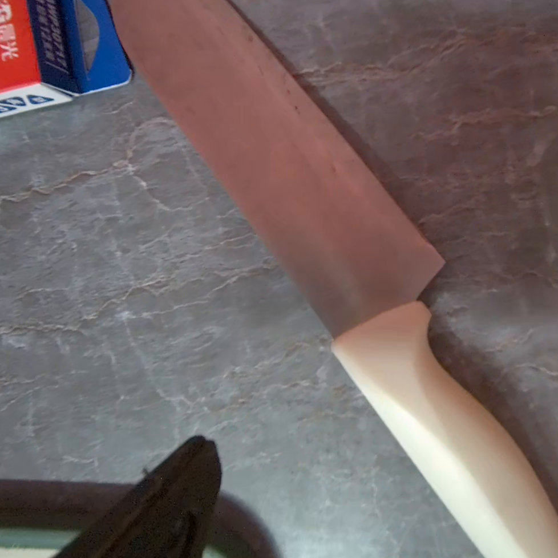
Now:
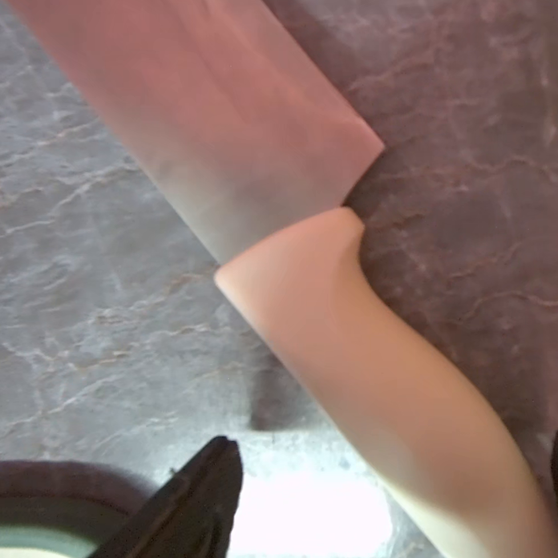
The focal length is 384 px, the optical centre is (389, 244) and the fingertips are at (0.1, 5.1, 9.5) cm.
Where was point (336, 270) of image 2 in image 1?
[416, 341]
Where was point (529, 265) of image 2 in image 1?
[540, 345]
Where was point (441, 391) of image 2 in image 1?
[484, 432]
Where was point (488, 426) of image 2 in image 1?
[516, 459]
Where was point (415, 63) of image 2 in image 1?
[463, 207]
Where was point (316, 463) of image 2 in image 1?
[383, 493]
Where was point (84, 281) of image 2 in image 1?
[223, 345]
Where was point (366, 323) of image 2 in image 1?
[435, 380]
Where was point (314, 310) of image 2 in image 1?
[401, 372]
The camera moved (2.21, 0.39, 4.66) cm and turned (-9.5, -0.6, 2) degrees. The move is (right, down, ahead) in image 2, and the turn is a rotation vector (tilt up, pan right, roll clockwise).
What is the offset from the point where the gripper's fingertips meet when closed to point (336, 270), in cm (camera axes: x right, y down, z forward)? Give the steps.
Match in image 1: (416, 341)
Lens distortion: small
Corrected for the turn = (416, 341) rotated by (9.5, 0.6, -2) degrees = (421, 274)
Disparity in x = 421 - 336 = 85 px
Pixels from centre = 421 - 389 = 32 px
Depth = (focal length · move right - pixels from centre · move ahead) / disparity = (384 · 2.21 - 32 · 4.66) / 85 = (848.64 - 149.12) / 85 = 699.52 / 85 = 8.2 cm
Right of the camera = (x - centre x) · depth / focal length = (336 - 389) · 8.2 / 384 = -1.1 cm
Down from the camera = (y - centre y) · depth / focal length = (270 - 244) · 8.2 / 384 = 0.6 cm
Offset = (right, down, depth) - fingertips = (-1.1, 0.6, 8.2) - (0.1, 5.1, 9.5) = (-1.2, -4.5, -1.3) cm
Would closing now pinch that exact spot? no
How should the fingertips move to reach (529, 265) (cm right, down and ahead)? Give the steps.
Match in image 1: (540, 345)
Lens distortion: small
Corrected for the turn = (540, 345) rotated by (9.5, 0.6, -2) degrees = (543, 274)
Disparity in x = 543 - 529 = 14 px
Pixels from centre = 543 - 389 = 154 px
Depth = (focal length · move right - pixels from centre · move ahead) / disparity = (384 · 2.21 - 154 · 4.66) / 14 = (848.64 - 717.64) / 14 = 131 / 14 = 9.4 cm
Right of the camera = (x - centre x) · depth / focal length = (529 - 389) · 9.4 / 384 = 3.4 cm
Down from the camera = (y - centre y) · depth / focal length = (265 - 244) · 9.4 / 384 = 0.5 cm
Offset = (right, down, depth) - fingertips = (3.4, 0.5, 9.4) - (0.1, 5.1, 9.5) = (3.3, -4.6, -0.1) cm
Would closing now pinch that exact spot? no
